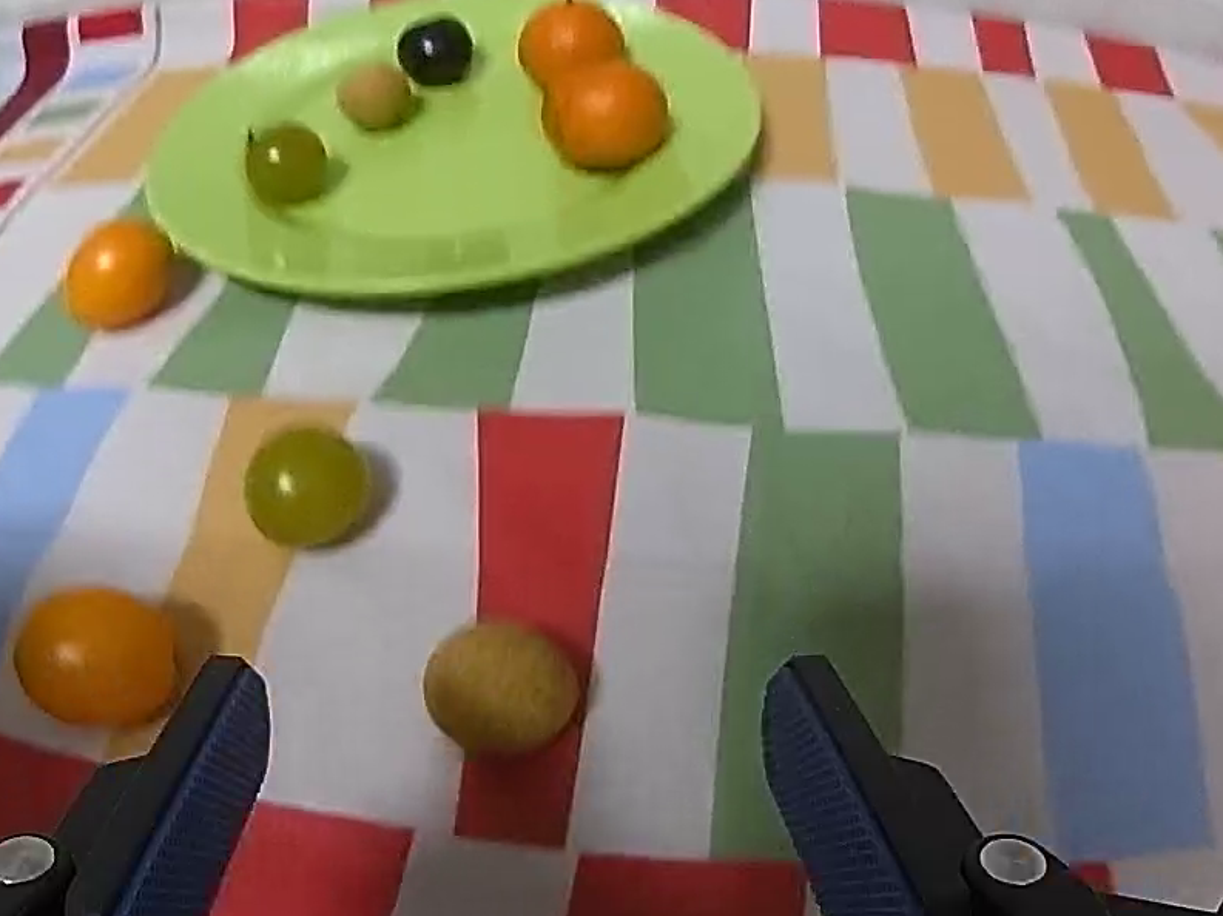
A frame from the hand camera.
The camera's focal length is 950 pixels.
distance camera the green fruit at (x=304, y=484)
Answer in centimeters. About 20.5 cm.
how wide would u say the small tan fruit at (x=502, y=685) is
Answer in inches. About 1.1 in.
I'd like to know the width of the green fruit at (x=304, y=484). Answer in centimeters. About 2.9 cm.
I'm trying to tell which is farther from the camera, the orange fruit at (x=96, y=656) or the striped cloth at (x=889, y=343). The striped cloth.
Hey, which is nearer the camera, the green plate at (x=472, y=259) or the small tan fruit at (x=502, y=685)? The small tan fruit.
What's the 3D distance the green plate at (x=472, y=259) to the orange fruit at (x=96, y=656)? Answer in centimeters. About 14.6 cm.
